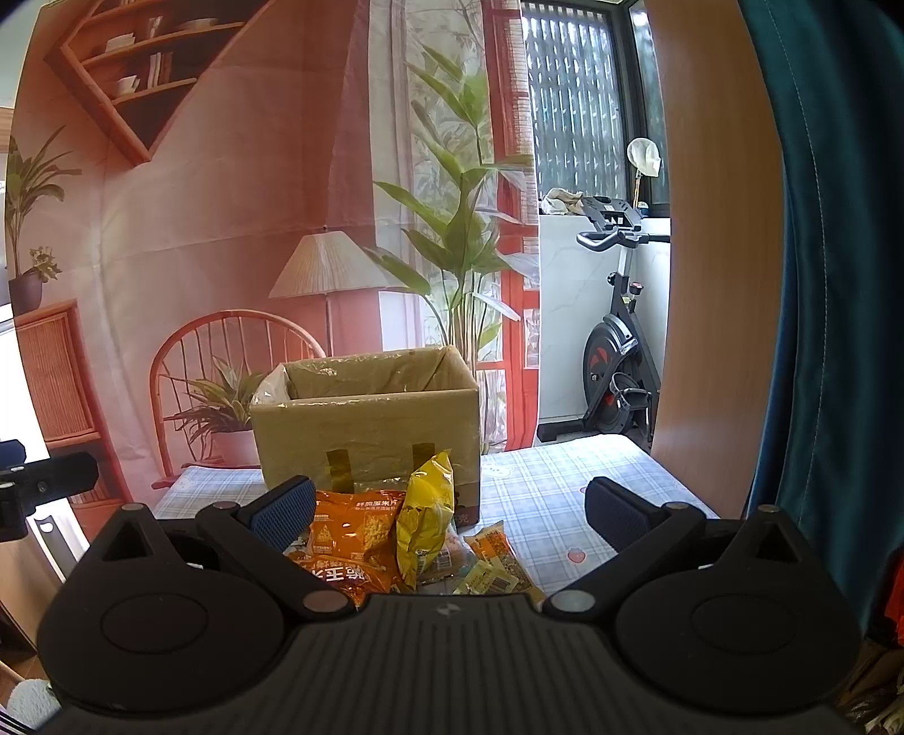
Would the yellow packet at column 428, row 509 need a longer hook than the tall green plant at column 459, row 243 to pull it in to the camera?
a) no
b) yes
a) no
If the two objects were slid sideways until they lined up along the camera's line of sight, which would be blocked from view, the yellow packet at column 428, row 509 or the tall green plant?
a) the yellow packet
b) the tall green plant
b) the tall green plant
